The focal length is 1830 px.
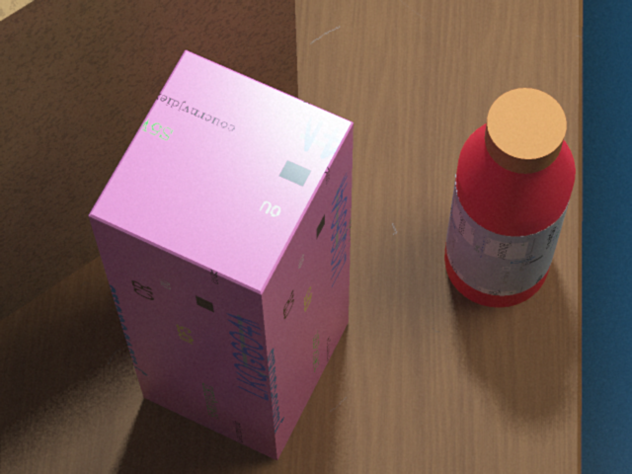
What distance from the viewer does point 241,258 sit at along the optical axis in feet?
1.986

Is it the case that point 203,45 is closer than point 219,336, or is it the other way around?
point 219,336

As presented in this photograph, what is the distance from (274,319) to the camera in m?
0.640

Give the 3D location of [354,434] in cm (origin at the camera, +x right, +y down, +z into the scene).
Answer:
(1.6, 8.5, 78.6)

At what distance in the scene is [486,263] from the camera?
0.765 m

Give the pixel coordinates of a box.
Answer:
(230, 250)

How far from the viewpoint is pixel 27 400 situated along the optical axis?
0.793 metres

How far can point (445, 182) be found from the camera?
0.832 meters

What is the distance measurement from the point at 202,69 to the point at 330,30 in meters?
0.238

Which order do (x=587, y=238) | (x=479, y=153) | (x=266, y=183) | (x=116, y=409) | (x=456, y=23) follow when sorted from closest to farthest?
(x=266, y=183) → (x=479, y=153) → (x=116, y=409) → (x=456, y=23) → (x=587, y=238)

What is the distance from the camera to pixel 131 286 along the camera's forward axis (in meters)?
0.660

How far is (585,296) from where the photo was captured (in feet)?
5.161

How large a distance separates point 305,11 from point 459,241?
16.1 cm

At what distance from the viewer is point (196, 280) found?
24.41 inches

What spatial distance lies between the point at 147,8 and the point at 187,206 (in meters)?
0.096

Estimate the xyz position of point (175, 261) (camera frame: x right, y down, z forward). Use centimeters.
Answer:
(-4.7, 0.8, 61.2)

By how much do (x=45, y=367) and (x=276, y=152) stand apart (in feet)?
0.734

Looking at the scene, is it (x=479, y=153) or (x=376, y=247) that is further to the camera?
(x=376, y=247)
